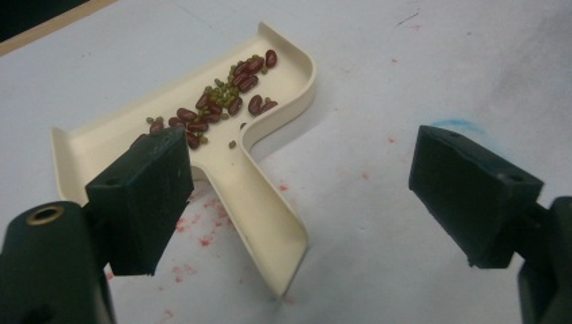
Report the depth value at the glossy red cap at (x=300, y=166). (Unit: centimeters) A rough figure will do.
This photo doesn't show any glossy red cap.
Based on this photo, what's the distance between point (x=161, y=124) and the desk at (x=378, y=88), in centimeters? A rough figure will do.
roughly 15 centimetres
Taking 3 centimetres as the threshold, is point (x=146, y=191) beyond it from the camera? Reply YES or NO.
YES
Distance of point (x=293, y=142) from the lens, in centimeters? A rough figure will do.
roughly 18 centimetres
